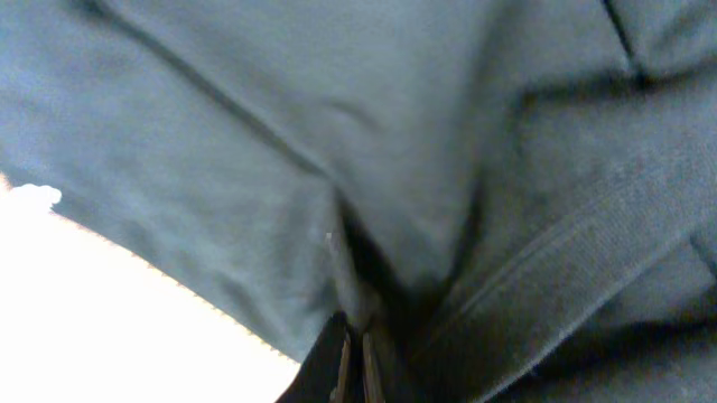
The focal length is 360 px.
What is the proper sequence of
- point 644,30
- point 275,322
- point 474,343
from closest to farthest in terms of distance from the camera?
point 644,30 → point 474,343 → point 275,322

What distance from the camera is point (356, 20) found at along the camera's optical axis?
0.120 metres

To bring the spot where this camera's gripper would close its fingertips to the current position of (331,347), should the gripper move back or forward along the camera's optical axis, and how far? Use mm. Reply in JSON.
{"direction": "back", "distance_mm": 23}

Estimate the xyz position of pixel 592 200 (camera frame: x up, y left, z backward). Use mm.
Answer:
(0, -75, -114)

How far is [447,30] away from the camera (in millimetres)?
114

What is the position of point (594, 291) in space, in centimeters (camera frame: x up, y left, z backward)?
(-2.9, -7.5, -11.3)

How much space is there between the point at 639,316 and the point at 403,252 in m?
0.080

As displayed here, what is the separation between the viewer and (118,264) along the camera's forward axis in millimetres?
166

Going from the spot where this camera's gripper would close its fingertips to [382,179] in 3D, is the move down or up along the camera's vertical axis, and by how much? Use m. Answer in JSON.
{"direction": "up", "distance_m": 0.042}

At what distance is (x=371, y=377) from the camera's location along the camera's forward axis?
0.202ft

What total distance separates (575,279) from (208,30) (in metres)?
0.152

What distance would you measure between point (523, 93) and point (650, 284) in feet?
0.244

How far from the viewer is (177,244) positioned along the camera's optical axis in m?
0.155

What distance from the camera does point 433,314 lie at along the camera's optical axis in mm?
134

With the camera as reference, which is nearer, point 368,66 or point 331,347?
point 331,347

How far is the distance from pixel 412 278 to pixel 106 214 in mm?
135

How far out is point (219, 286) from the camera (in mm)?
157

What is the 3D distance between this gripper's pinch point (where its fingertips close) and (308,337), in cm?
6.7

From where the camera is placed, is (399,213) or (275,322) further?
(275,322)

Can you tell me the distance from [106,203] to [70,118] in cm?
3.8

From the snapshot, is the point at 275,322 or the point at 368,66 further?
the point at 275,322

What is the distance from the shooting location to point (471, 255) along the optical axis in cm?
12.8

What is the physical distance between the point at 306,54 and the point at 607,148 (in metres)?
0.103

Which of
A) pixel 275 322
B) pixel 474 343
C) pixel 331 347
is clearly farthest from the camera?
pixel 275 322

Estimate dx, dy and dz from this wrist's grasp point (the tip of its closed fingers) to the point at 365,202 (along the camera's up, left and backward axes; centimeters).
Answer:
(3.4, -0.4, -4.0)

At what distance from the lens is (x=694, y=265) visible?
0.114 meters

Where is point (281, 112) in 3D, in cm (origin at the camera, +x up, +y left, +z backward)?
(3.2, 2.7, -13.4)
